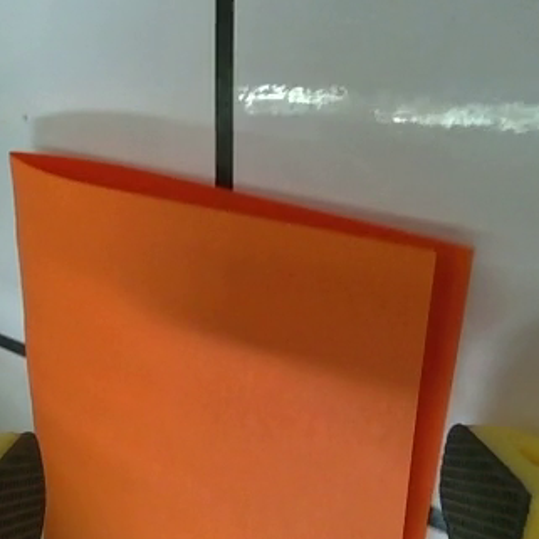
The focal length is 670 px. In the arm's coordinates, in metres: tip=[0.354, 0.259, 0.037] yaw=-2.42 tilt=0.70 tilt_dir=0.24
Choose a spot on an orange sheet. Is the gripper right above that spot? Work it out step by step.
Orange sheet: at (240, 355)
Where the gripper would land: (314, 411)
Offset right in the picture ≈ -0.014 m
Offset up in the picture ≈ 0.007 m
Picture right, in the arm's axes = (cos(yaw), sin(yaw)) = (cos(-2.42), sin(-2.42)) = (-0.751, -0.661)
Picture up, in the arm's axes = (-sin(yaw), cos(yaw)) = (0.661, -0.751)
Move = offset right × picture right + offset up × picture up = -0.014 × (-0.751, -0.661) + 0.007 × (0.661, -0.751) = (0.015, 0.004) m
Target = tip + move = (0.354, 0.259) + (0.015, 0.004) = (0.369, 0.263) m
Distance to move = √(0.015² + 0.004²) = 0.016 m
Lined up (within 0.02 m)? 0.016 < 0.02, so yes
